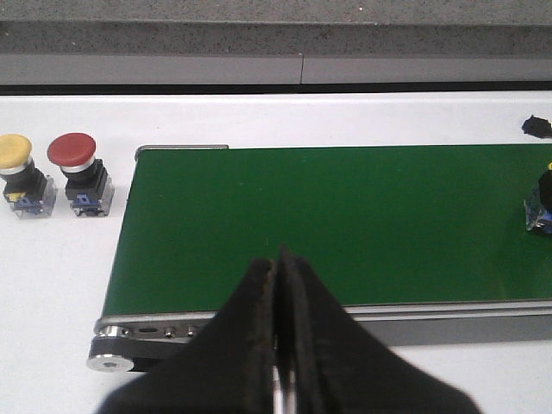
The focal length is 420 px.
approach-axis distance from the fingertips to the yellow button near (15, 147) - 25 cm
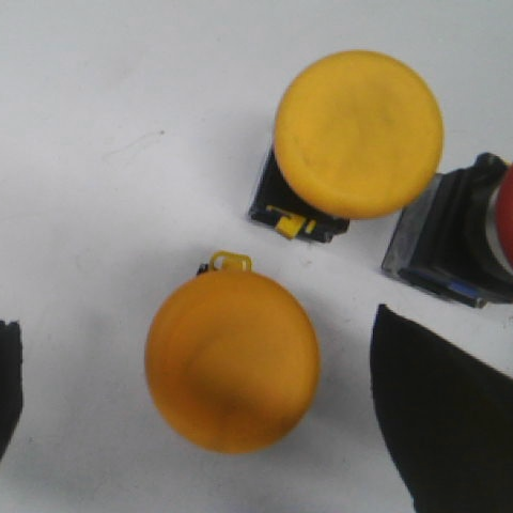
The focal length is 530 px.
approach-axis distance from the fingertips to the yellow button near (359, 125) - 2 cm
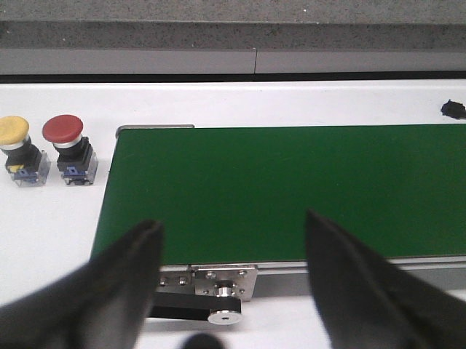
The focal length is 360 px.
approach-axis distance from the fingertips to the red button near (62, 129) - 25 cm
